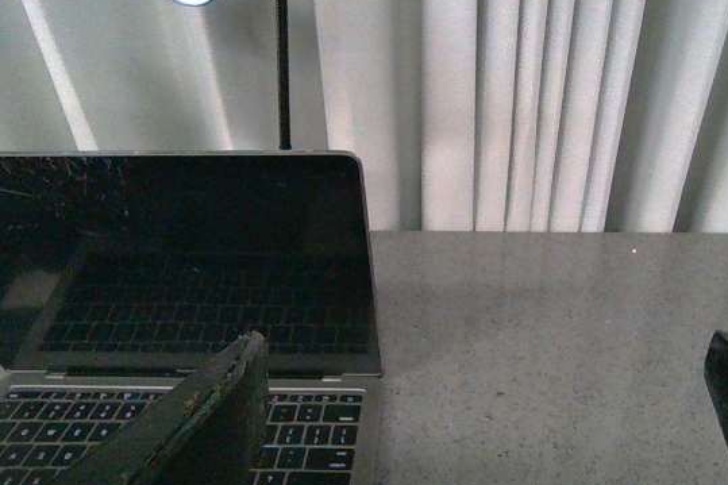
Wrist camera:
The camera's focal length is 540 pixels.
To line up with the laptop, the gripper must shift left.
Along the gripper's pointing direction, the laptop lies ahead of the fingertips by 0.228m.
